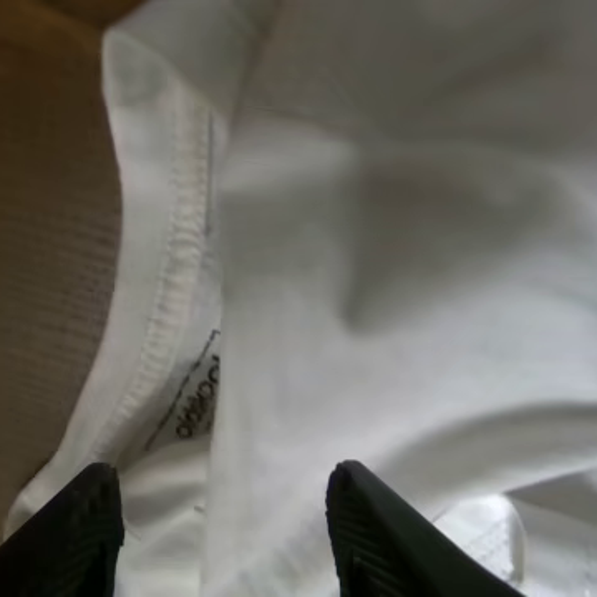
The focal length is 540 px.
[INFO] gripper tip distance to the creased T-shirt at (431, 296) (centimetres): 6
